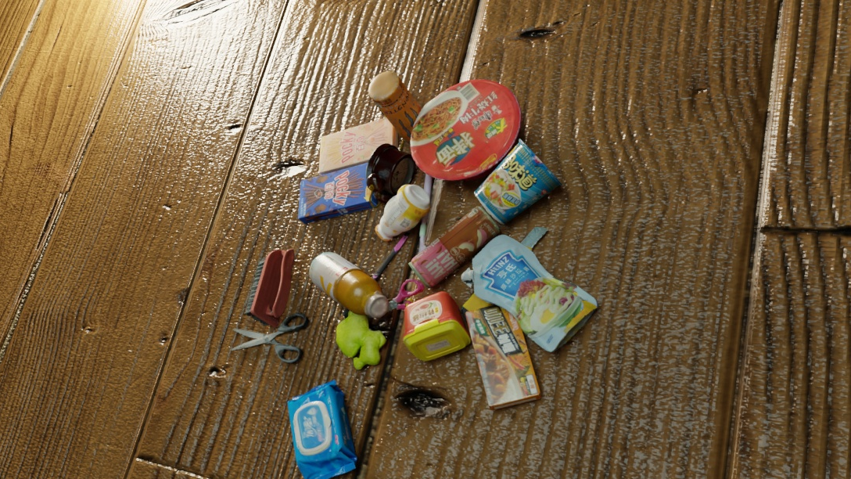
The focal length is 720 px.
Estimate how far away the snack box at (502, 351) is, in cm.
105.5
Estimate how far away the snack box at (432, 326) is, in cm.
110.8
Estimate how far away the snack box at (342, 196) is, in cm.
133.3
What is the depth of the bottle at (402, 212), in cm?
121.1
